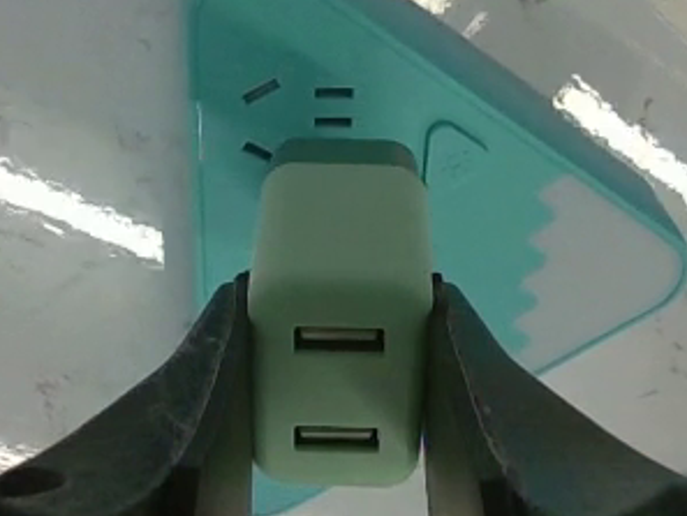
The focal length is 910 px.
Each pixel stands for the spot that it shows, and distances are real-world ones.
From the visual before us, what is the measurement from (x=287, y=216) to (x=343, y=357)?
0.075 feet

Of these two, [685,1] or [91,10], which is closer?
[91,10]

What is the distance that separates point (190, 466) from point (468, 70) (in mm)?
133

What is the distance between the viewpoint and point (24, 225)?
209 millimetres

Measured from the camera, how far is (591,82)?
0.24m

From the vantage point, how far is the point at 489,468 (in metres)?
0.08

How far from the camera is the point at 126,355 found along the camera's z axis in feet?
0.79

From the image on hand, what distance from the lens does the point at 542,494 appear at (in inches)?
2.69

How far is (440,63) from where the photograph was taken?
7.05 inches

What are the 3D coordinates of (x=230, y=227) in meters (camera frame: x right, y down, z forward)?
(-0.024, -0.007, 0.194)

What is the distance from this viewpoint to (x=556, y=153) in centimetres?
19.6

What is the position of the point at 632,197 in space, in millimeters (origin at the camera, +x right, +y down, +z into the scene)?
(70, -15, 218)

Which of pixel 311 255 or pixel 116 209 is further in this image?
pixel 116 209

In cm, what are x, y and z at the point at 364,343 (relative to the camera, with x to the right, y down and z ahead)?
(0.3, 1.2, 13.1)

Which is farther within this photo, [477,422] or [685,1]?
[685,1]

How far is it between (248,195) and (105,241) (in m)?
0.05

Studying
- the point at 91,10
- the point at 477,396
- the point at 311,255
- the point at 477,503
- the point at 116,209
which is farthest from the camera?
the point at 116,209

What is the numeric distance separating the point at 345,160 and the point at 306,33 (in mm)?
33

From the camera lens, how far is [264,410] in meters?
0.13

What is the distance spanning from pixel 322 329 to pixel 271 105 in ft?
0.20

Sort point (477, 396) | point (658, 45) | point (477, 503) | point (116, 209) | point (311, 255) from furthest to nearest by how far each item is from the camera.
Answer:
point (658, 45), point (116, 209), point (311, 255), point (477, 396), point (477, 503)

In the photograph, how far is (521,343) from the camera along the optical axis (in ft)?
0.73

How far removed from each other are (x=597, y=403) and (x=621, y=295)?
10.6 centimetres
